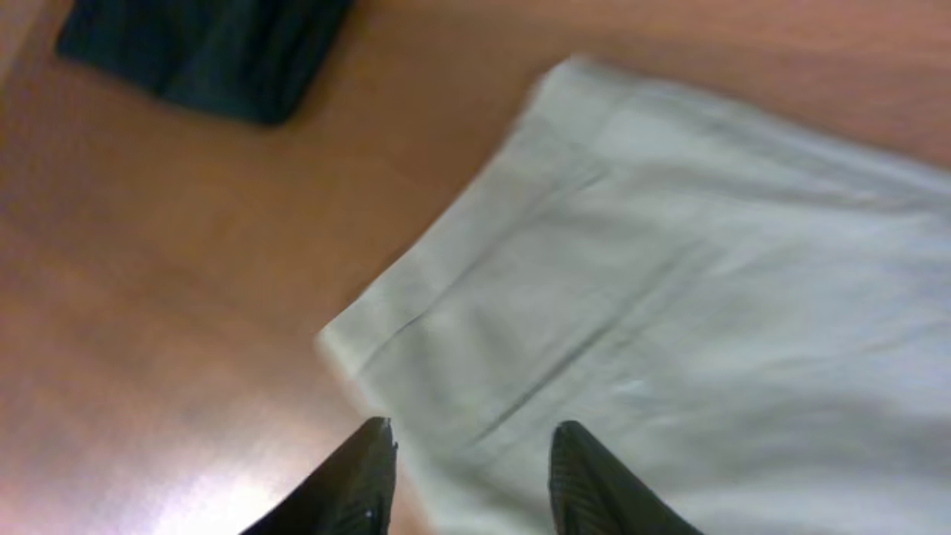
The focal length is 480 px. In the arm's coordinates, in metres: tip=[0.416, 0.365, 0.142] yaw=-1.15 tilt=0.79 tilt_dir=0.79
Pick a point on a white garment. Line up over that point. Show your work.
White garment: at (672, 287)
Going straight down, the gripper lands at: (579, 426)
Gap right in the image ~ 0.047 m
Gap up in the image ~ 0.064 m
Image right, in the arm's axes = (cos(yaw), sin(yaw)) = (cos(-1.15), sin(-1.15)) = (0.408, -0.913)
Image up, in the arm's axes = (-sin(yaw), cos(yaw)) = (0.913, 0.408)
Move = gap right * image right + gap up * image up = 0.047 * (0.408, -0.913) + 0.064 * (0.913, 0.408) = (0.078, -0.017) m
New position = tip + move = (0.416, 0.365) + (0.078, -0.017) = (0.494, 0.348) m
Length of the move = sqrt(0.078**2 + (-0.017)**2) = 0.080 m
Lined up already (within 0.02 m)? 0.080 >= 0.02, so no
